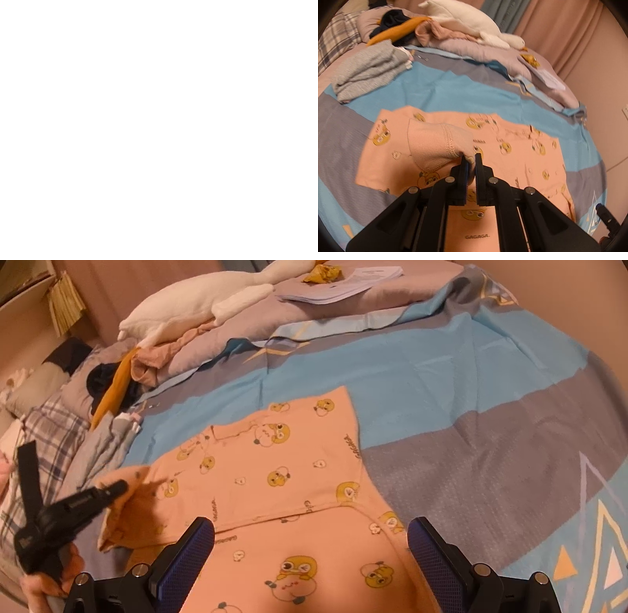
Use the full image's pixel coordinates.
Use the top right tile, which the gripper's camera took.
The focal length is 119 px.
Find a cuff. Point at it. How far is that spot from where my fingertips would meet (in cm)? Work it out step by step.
Where the fingertips would meet: pixel (473, 158), depth ≈ 13.1 cm
Cuff: pixel (438, 147), depth ≈ 11.3 cm
Ahead = object depth - fingertip depth = 11.3 - 13.1 = -1.8 cm
Right of the fingertips ≈ -3.4 cm
Down from the fingertips ≈ -1.5 cm
Total distance = sqrt(ahead^2 + right^2 + down^2) = sqrt((-1.8)^2 + (-3.4)^2 + (-1.5)^2) = 4.1 cm
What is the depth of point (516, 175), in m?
0.194
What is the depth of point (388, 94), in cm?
21.0
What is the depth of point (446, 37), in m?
0.386
